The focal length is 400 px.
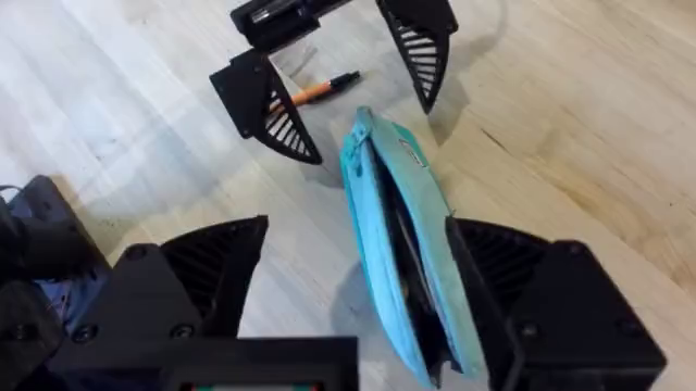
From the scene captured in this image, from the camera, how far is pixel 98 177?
0.469 m

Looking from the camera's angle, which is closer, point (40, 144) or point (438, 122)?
point (438, 122)

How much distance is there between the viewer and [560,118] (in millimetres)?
377

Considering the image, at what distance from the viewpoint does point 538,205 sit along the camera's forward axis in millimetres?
362

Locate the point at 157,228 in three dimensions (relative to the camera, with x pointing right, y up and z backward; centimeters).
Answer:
(-21.5, -4.3, -43.7)

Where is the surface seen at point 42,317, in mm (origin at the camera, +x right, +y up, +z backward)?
(-329, -136, -422)

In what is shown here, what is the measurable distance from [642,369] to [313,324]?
0.314m

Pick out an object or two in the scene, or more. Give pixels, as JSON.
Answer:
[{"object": "bag", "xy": [397, 229]}]

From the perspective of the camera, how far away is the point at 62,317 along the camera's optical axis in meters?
0.423

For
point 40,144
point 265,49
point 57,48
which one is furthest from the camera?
point 57,48

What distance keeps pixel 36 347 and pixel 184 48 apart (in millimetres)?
364

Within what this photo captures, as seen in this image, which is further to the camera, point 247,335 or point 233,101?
point 247,335

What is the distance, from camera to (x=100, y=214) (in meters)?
0.456

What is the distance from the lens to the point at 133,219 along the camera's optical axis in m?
0.446

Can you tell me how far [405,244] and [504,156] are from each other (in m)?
0.135

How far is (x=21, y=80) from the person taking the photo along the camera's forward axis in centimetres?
53.0

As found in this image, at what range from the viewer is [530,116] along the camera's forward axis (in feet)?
1.257

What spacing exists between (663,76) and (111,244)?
586 millimetres
